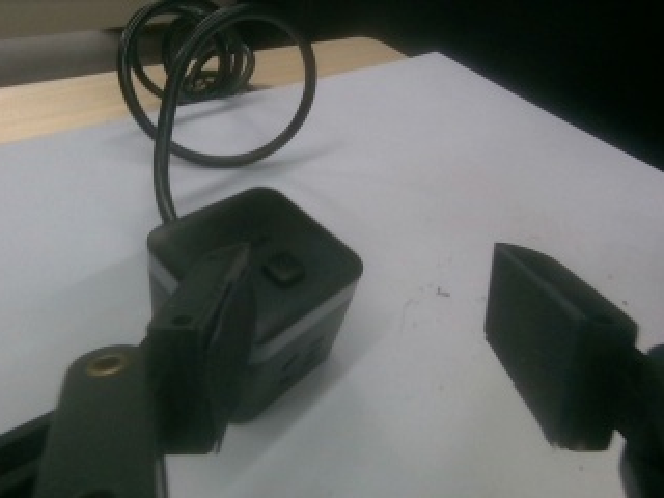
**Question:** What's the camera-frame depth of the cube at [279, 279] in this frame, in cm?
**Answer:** The cube at [279, 279] sits about 14.8 centimetres away.

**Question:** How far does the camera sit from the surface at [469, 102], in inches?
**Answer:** It's roughly 17.7 inches from the lens.

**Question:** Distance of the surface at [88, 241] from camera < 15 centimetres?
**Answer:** no

